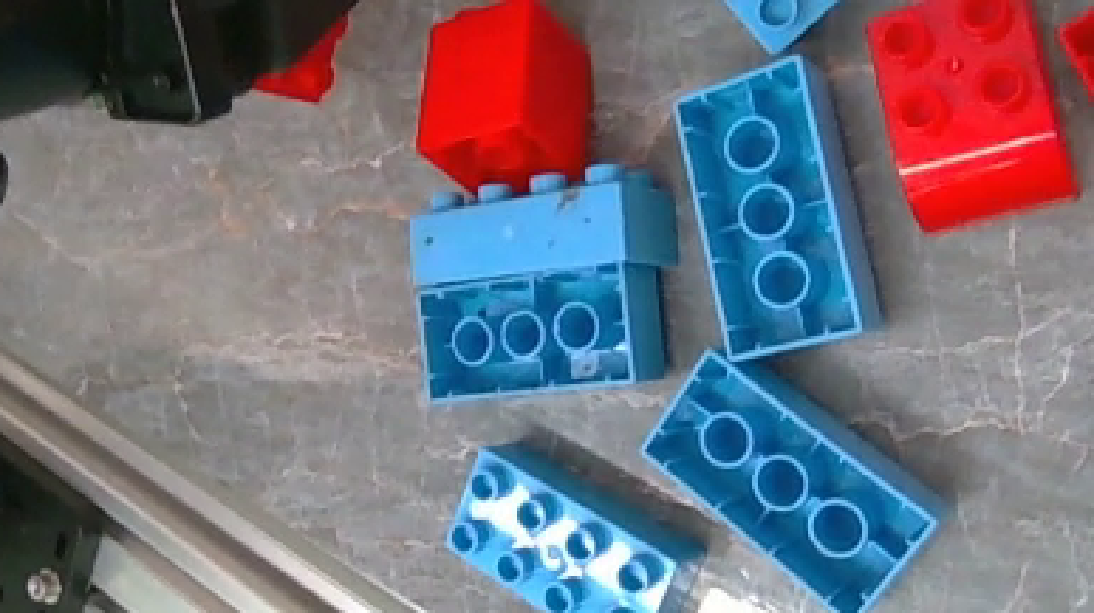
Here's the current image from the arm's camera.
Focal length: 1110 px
> If this image were displayed mirrored, would the blue lego at (784, 475) show up on the left or right half?
left
> Suppose you tipped the photo onto its side so its top edge faced right. Which of the blue lego at (784, 475) or the light blue brick at (790, 278) would sit nearer the right edge?
the light blue brick
> If the blue lego at (784, 475) were dragged vertically to the bottom of the photo, would the bottom-left quarter contain it?
no
